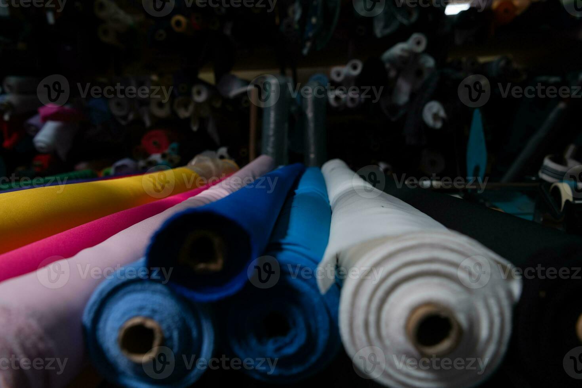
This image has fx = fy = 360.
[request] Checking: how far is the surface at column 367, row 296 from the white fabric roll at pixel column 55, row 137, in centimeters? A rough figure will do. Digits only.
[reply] 157
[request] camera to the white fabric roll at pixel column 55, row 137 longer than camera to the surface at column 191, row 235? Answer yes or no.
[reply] Yes.
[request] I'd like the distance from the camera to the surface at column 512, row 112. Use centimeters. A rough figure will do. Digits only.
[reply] 141
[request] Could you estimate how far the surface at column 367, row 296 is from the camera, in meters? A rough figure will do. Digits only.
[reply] 0.28
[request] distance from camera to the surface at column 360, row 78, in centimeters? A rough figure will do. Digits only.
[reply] 131
